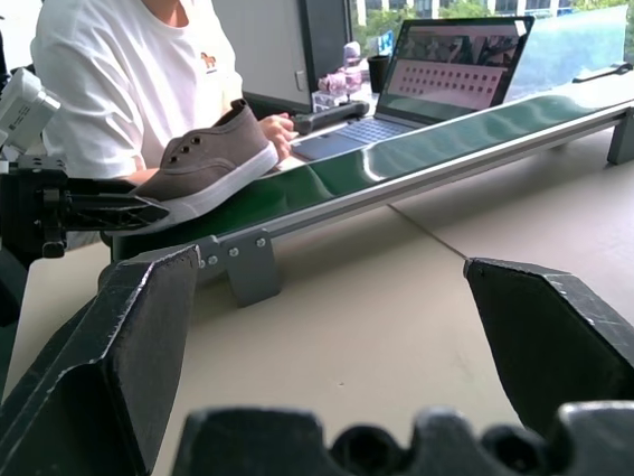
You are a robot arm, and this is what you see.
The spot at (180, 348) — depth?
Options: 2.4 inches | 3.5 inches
3.5 inches
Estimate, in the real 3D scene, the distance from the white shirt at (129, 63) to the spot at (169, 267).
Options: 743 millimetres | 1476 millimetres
743 millimetres
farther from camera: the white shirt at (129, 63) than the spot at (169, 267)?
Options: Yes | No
Yes
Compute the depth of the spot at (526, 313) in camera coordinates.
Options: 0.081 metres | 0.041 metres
0.081 metres
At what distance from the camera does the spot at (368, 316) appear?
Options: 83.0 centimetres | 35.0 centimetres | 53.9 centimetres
35.0 centimetres
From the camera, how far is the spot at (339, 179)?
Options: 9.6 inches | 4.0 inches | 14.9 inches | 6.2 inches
14.9 inches
